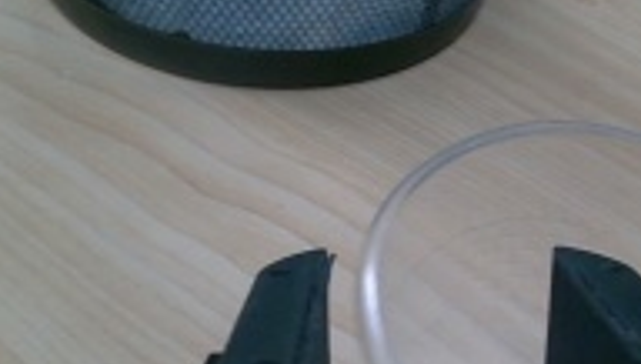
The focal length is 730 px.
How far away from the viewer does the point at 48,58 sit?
0.857 feet

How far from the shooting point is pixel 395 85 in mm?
266

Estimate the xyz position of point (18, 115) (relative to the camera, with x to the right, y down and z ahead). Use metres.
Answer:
(-0.095, -0.020, 0.241)

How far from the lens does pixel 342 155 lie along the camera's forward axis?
24.0cm

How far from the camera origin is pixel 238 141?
24.1cm

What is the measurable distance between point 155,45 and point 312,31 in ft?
0.17

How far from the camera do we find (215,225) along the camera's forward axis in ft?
0.71

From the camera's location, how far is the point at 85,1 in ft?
0.85

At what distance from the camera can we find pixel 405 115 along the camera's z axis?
255mm

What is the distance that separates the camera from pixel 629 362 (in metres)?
0.07

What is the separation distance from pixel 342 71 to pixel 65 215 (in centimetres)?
10.4

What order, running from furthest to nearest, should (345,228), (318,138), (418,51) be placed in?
(418,51) → (318,138) → (345,228)

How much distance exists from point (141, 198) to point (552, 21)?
0.18 m

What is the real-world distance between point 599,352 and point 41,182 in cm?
18.4

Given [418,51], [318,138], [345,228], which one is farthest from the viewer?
[418,51]

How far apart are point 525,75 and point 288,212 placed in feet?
0.37

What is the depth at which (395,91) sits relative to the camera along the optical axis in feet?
0.86

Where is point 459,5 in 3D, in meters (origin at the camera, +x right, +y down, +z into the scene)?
(0.051, -0.064, 0.269)

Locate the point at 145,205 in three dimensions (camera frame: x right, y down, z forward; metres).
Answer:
(-0.051, 0.007, 0.220)

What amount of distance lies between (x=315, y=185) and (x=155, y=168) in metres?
0.05

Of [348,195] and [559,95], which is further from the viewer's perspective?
[559,95]

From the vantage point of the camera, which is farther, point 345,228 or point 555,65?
point 555,65
